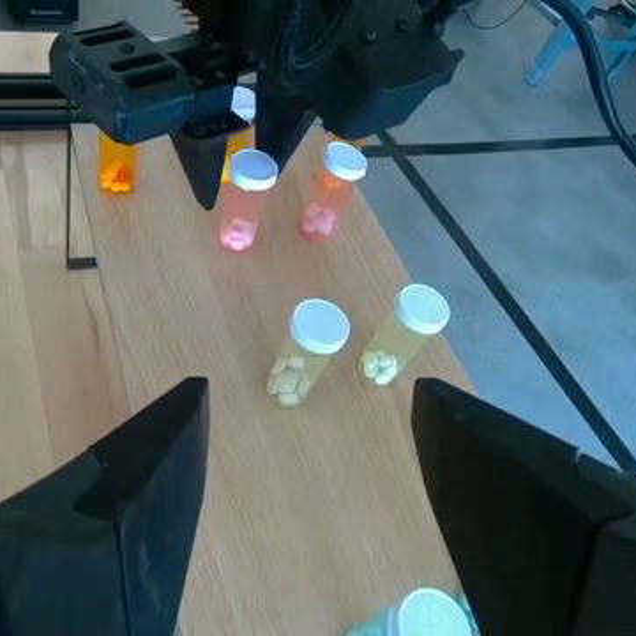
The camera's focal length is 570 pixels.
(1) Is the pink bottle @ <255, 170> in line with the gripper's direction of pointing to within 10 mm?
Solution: No
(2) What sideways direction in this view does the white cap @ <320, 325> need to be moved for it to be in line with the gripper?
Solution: Left
